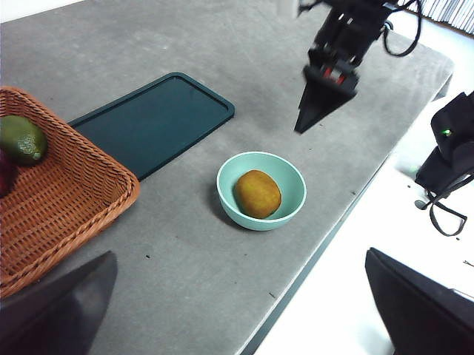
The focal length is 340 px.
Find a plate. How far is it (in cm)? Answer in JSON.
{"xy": [151, 123], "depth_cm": 56.5}
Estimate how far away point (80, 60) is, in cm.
65.6
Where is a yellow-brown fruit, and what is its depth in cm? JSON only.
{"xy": [257, 193], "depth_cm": 44.7}
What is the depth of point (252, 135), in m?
0.58
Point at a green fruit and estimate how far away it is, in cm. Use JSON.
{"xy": [23, 140], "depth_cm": 43.1}
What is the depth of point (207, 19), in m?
0.84
